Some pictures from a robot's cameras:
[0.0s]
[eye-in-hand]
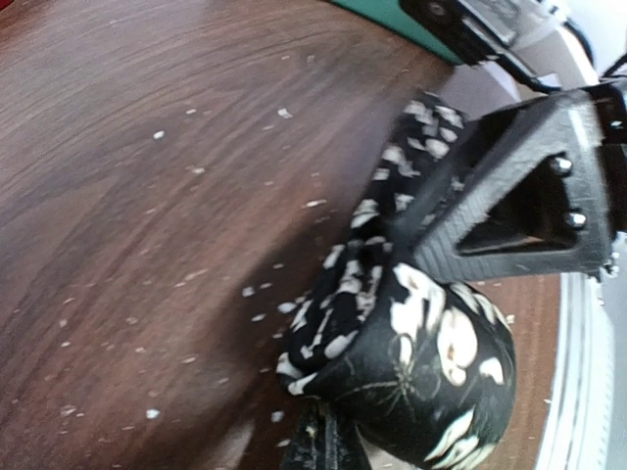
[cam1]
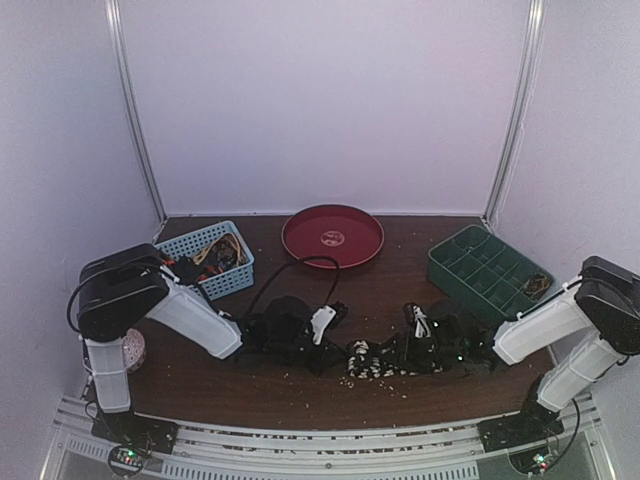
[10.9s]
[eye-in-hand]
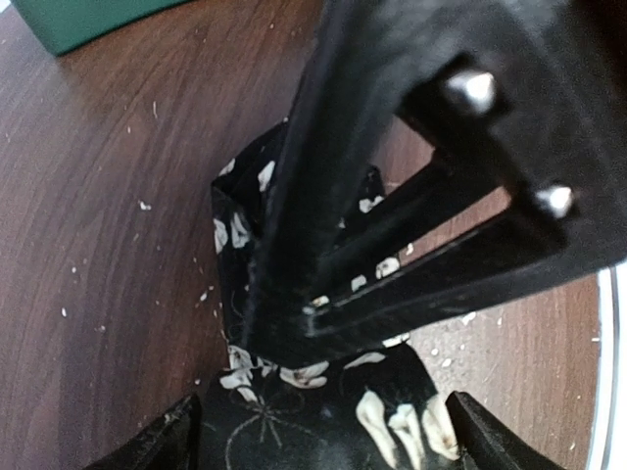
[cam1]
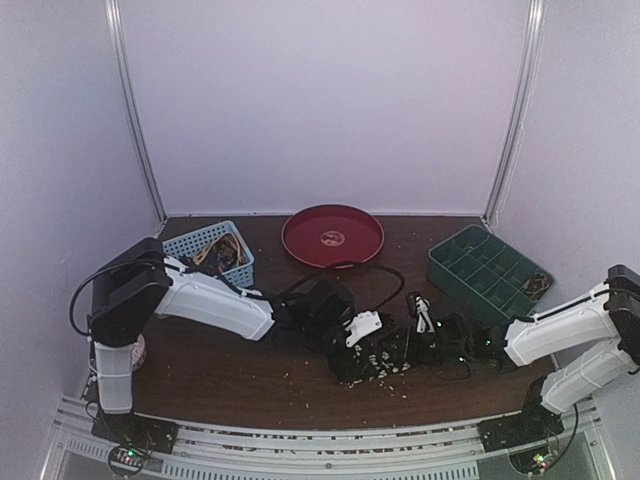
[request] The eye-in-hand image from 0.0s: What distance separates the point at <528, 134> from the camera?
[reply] 0.09 m.
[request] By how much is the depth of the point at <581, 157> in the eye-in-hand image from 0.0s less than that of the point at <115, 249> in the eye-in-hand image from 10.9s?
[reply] 0.05 m.
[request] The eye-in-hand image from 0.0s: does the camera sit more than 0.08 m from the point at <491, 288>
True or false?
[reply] True.
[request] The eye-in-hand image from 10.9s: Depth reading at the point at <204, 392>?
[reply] 0.12 m.
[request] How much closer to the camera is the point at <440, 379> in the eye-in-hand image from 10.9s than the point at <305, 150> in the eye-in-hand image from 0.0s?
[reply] 0.03 m.
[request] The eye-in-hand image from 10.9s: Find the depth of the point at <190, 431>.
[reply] 0.07 m.
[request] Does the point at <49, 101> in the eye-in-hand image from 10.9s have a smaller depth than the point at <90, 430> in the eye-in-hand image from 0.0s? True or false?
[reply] False.
